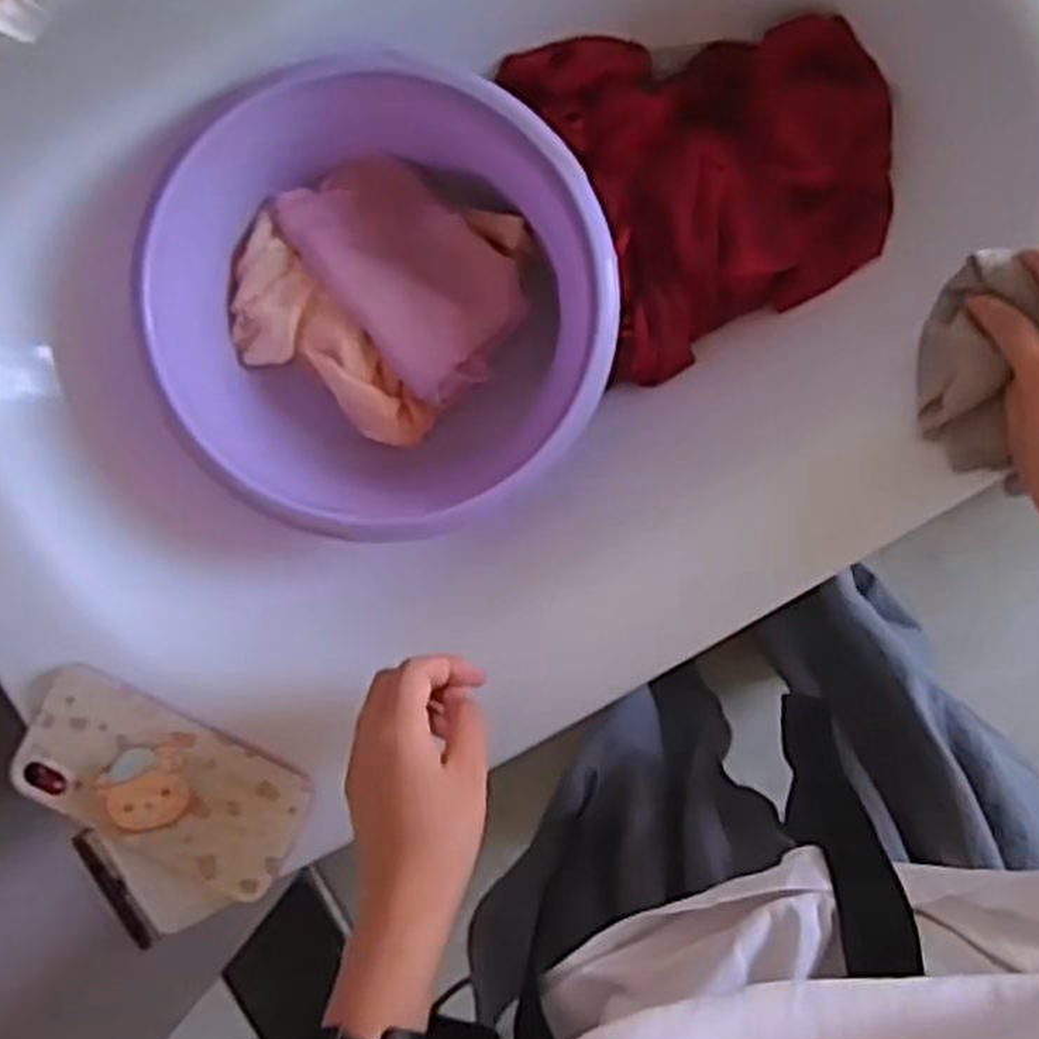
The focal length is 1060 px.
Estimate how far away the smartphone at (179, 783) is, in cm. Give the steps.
Edges: (19, 745), (281, 875)
Physical span parallel to the image plane ≈ 15.5 cm
Apparent span = sqrt((281 - 19)^2 + (875 - 745)^2) = 292 px
Distance = focal length * physical span / apparent span = 1060 * 15.5 / 292 = 56.3 cm
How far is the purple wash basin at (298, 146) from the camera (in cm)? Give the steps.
Edges: (138, 304), (620, 304)
Physical span parallel to the image plane ≈ 27.5 cm
Apparent span = 620 - 138 = 482 px
Distance = focal length * physical span / apparent span = 1060 * 27.5 / 482 = 60.5 cm
